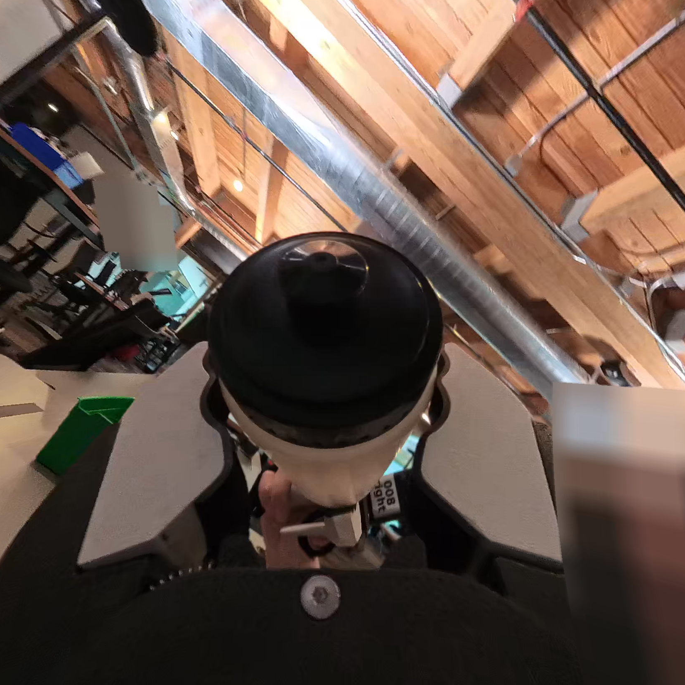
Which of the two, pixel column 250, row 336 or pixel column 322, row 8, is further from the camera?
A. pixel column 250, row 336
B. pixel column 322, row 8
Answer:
B
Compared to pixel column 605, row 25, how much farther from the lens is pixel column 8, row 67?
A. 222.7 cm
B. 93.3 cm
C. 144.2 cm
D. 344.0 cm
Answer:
A
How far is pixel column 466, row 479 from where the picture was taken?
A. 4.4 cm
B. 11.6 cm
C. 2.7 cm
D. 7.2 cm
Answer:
D
